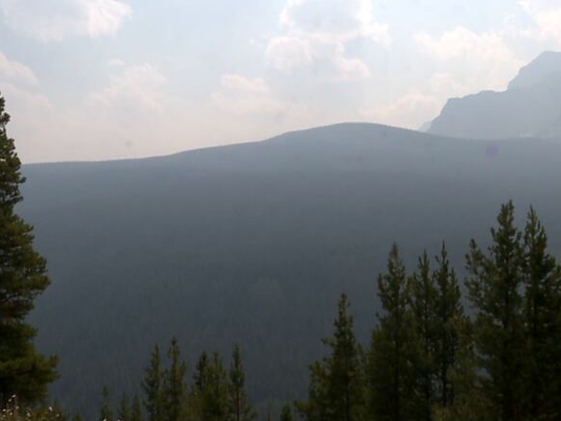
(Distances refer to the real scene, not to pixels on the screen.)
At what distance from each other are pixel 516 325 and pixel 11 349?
1573cm

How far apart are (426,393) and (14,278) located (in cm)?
1929

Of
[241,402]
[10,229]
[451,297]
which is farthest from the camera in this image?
[241,402]

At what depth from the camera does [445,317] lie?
86.9ft

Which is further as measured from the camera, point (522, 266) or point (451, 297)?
point (451, 297)

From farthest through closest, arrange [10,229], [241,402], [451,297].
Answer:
1. [241,402]
2. [451,297]
3. [10,229]

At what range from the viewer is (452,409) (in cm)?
1859

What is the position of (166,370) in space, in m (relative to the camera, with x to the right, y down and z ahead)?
(-8.96, 12.62, 42.44)

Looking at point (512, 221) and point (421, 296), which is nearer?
point (512, 221)

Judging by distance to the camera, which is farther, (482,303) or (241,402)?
(241,402)

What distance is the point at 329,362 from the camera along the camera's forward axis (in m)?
30.5

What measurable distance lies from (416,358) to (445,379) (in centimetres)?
229

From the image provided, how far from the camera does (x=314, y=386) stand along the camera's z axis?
33.4 m

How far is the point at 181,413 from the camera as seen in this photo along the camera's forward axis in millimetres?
39251

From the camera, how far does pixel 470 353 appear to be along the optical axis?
18.0 m

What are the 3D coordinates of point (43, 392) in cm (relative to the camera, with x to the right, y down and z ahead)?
(-743, 573, 1707)

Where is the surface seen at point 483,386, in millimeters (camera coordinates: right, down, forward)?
(6790, 5885, 17582)

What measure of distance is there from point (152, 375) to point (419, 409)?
29.1 m

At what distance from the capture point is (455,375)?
17.3 meters

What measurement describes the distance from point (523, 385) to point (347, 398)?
1467 centimetres

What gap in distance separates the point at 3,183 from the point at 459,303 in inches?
840

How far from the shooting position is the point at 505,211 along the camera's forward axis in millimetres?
18032

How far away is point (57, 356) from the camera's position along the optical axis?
637 inches
